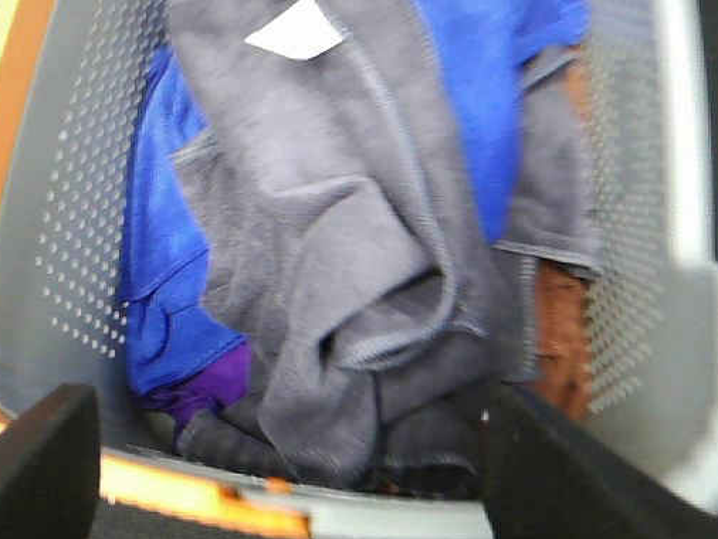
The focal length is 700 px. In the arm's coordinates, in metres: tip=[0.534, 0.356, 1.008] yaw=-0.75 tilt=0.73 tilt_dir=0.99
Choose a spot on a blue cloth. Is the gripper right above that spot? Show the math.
Blue cloth: at (480, 70)
Where the gripper would land: (347, 478)
Offset right in the image: about 0.075 m
Offset up in the image: about 0.217 m
Image right, in the arm's axes = (cos(yaw), sin(yaw)) = (cos(-0.75), sin(-0.75)) = (0.732, -0.682)
Image up, in the arm's axes = (-sin(yaw), cos(yaw)) = (0.682, 0.732)
Move = offset right * image right + offset up * image up = 0.075 * (0.732, -0.682) + 0.217 * (0.682, 0.732) = (0.203, 0.108) m
Target = tip + move = (0.534, 0.356) + (0.203, 0.108) = (0.737, 0.464) m
Length of the move = sqrt(0.203^2 + 0.108^2) = 0.230 m
Lined up (within 0.02 m)? 0.230 >= 0.02, so no
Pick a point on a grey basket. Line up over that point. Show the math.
Grey basket: at (77, 213)
Where the gripper would land: (347, 478)
Offset right in the image: about -0.126 m
Offset up in the image: about 0.120 m
Image right, in the arm's axes = (cos(yaw), sin(yaw)) = (cos(-0.75), sin(-0.75)) = (0.732, -0.682)
Image up, in the arm's axes = (-sin(yaw), cos(yaw)) = (0.682, 0.732)
Move = offset right * image right + offset up * image up = -0.126 * (0.732, -0.682) + 0.120 * (0.682, 0.732) = (-0.010, 0.174) m
Target = tip + move = (0.534, 0.356) + (-0.010, 0.174) = (0.524, 0.530) m
Length of the move = sqrt((-0.010)^2 + 0.174^2) = 0.174 m
Lined up already (within 0.02 m)? 0.174 >= 0.02, so no
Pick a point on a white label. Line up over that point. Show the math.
White label: at (294, 31)
Where the gripper would land: (347, 478)
Offset right in the image: about -0.017 m
Offset up in the image: about 0.186 m
Image right, in the arm's axes = (cos(yaw), sin(yaw)) = (cos(-0.75), sin(-0.75)) = (0.732, -0.682)
Image up, in the arm's axes = (-sin(yaw), cos(yaw)) = (0.682, 0.732)
Move = offset right * image right + offset up * image up = -0.017 * (0.732, -0.682) + 0.186 * (0.682, 0.732) = (0.114, 0.148) m
Target = tip + move = (0.534, 0.356) + (0.114, 0.148) = (0.648, 0.504) m
Length of the move = sqrt(0.114^2 + 0.148^2) = 0.187 m
Lined up already (within 0.02 m)? 0.187 >= 0.02, so no
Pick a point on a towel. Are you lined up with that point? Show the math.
Towel: at (325, 229)
Where the gripper would land: (347, 478)
Offset right in the image: about -0.005 m
Offset up in the image: about 0.095 m
Image right, in the arm's axes = (cos(yaw), sin(yaw)) = (cos(-0.75), sin(-0.75)) = (0.732, -0.682)
Image up, in the arm's axes = (-sin(yaw), cos(yaw)) = (0.682, 0.732)
Move = offset right * image right + offset up * image up = -0.005 * (0.732, -0.682) + 0.095 * (0.682, 0.732) = (0.061, 0.073) m
Target = tip + move = (0.534, 0.356) + (0.061, 0.073) = (0.595, 0.429) m
Length of the move = sqrt(0.061^2 + 0.073^2) = 0.095 m
Lined up (within 0.02 m)? 0.095 >= 0.02, so no
